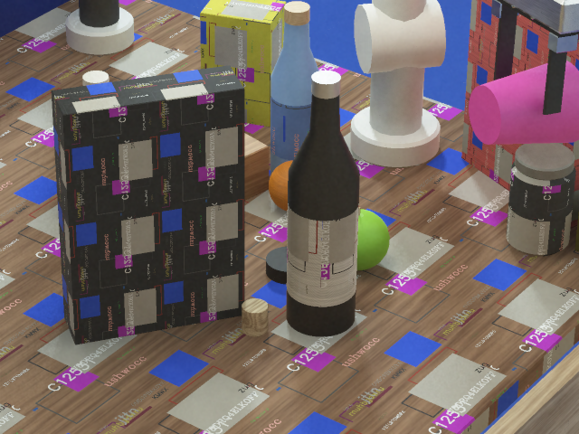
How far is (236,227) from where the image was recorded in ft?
7.305

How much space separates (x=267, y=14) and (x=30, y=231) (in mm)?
414

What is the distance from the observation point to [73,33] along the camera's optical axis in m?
2.795

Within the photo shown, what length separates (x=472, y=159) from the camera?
2564 millimetres

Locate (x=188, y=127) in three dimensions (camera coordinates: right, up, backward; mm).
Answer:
(-104, 92, -2142)

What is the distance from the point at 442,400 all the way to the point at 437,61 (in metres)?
0.514

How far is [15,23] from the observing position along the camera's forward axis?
2.862 meters

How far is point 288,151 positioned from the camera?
2.492m

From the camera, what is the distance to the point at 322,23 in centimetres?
494.0

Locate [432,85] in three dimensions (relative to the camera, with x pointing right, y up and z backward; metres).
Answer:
(0.324, 0.297, -4.686)

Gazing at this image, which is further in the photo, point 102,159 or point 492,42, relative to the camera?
point 492,42

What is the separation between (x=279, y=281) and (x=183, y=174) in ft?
0.766

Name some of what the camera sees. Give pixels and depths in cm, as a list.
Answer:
- cylinder (254, 317): 224.5 cm
- jar (541, 198): 235.0 cm

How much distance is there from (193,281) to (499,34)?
0.437 meters

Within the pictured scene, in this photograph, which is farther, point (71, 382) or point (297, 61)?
point (297, 61)

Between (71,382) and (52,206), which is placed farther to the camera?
(52,206)

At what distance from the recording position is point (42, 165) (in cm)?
256.0

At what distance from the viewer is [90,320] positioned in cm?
223.1
